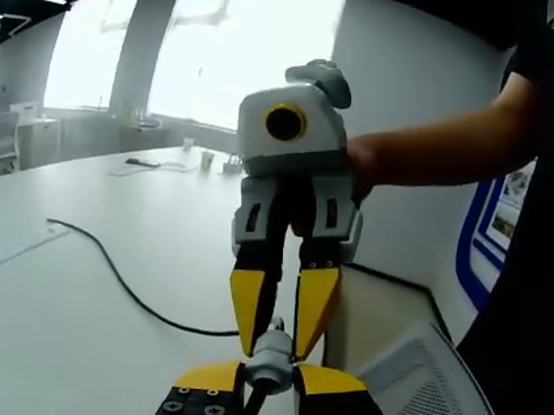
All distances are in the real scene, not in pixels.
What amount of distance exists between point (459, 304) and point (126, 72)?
13.613 feet

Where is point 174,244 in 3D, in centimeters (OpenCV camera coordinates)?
(-22.7, 7.8, 58.4)

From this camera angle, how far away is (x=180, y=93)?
267.1cm

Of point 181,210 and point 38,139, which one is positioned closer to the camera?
point 181,210

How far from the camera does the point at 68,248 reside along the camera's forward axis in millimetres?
439

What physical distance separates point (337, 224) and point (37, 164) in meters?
3.760

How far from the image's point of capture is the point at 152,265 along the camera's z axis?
0.483m

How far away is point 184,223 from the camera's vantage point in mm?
702

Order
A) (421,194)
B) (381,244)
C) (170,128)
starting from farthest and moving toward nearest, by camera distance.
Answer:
(170,128), (381,244), (421,194)

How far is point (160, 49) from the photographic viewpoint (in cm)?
258.4

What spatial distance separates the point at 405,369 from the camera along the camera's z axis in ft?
0.782

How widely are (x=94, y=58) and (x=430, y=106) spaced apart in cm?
407.1

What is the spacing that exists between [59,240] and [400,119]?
2351 millimetres

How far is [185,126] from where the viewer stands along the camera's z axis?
8.789 feet

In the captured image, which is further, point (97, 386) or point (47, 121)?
point (47, 121)

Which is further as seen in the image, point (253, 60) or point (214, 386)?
point (253, 60)

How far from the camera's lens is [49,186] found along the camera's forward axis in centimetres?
68.8

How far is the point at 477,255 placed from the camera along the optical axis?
1635mm

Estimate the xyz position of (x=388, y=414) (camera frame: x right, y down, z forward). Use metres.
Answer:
(0.122, 0.215, 0.216)

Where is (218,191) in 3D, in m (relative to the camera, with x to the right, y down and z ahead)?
(-0.227, -0.063, 1.058)

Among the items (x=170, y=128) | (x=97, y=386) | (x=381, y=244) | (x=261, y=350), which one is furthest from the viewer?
(x=170, y=128)

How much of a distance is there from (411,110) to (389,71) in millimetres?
382

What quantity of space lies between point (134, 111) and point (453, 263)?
11.593 ft
